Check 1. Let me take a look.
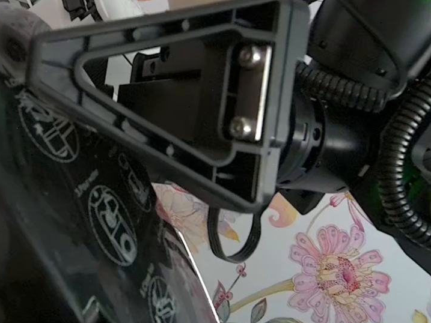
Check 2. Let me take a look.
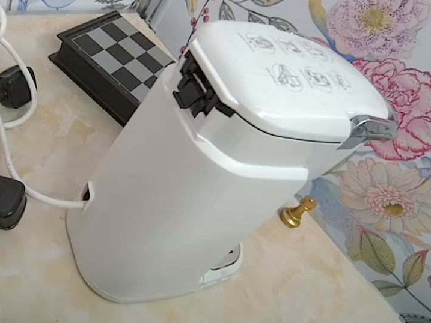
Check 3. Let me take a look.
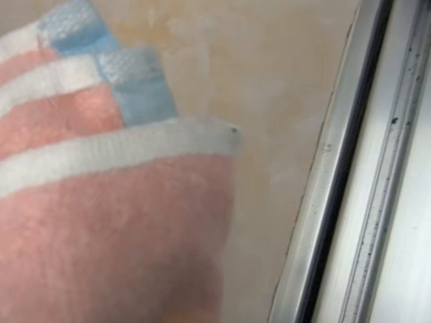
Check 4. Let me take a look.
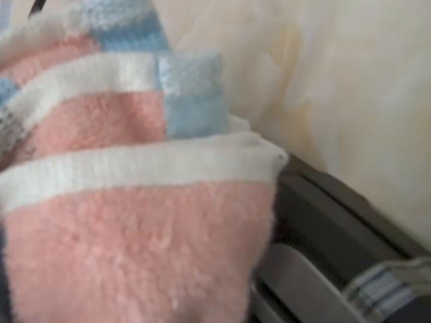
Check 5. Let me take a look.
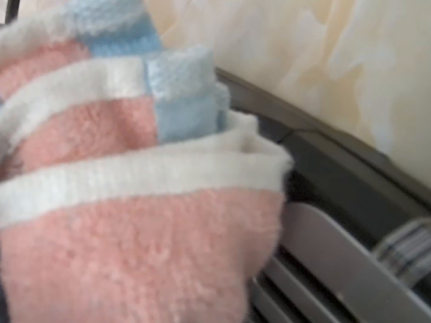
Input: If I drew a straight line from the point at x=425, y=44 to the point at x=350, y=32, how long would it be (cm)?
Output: 1.9 cm
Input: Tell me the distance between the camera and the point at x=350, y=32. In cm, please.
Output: 12.3 cm
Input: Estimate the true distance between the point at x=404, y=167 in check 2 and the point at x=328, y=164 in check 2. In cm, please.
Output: 37.2 cm
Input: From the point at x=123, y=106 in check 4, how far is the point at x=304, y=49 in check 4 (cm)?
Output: 8.5 cm
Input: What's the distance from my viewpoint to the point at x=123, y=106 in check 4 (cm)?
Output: 6.4 cm
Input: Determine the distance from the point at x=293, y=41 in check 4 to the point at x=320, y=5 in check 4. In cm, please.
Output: 1.2 cm
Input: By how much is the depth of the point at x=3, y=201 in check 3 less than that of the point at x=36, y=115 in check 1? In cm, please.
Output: 4.3 cm
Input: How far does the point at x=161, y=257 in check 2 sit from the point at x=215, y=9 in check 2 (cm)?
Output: 54.6 cm
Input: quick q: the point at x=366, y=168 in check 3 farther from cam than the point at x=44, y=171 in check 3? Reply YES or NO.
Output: YES
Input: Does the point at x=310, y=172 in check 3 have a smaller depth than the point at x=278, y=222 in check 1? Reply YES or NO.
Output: YES
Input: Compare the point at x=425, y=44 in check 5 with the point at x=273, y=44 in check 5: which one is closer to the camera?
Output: the point at x=425, y=44 in check 5
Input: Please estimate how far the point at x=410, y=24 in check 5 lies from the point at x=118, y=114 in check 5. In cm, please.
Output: 8.0 cm
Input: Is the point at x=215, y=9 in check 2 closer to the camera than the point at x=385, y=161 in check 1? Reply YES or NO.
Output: NO
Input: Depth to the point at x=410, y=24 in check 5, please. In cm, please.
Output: 11.2 cm
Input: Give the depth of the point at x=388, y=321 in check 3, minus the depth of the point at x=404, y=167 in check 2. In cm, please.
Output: -48.0 cm
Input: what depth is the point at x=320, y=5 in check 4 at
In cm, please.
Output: 13.1 cm
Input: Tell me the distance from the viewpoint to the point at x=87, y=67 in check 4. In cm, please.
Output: 6.3 cm
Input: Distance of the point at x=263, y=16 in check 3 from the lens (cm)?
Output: 24.2 cm
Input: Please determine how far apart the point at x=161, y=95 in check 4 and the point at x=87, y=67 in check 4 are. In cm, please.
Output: 1.3 cm
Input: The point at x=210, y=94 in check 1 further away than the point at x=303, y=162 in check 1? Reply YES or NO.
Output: NO
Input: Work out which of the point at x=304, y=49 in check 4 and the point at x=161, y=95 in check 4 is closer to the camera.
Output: the point at x=161, y=95 in check 4
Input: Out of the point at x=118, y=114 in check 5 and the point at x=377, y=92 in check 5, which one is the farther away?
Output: the point at x=377, y=92 in check 5
